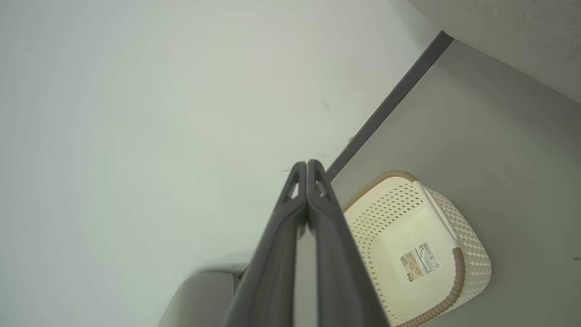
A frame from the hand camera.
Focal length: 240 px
(1) What's the as-the-crow-flies distance from the point at (x=226, y=96) to the point at (x=249, y=79)? Report lengths in cm. Number only.
Solution: 7.1
(2) Estimate depth: the point at (x=551, y=207). Report lengths in cm. Number only.
Solution: 31.5
(3) If I'm looking through this camera, how far away is the point at (x=481, y=142)? Report lengths in cm. Number only.
Solution: 41.8
(4) Estimate the camera's range to the point at (x=85, y=174). Report lengths in cm. Number only.
Solution: 62.9
(5) Give me the range from the camera to the point at (x=249, y=79). Report lengths in cm. Number only.
Solution: 52.5
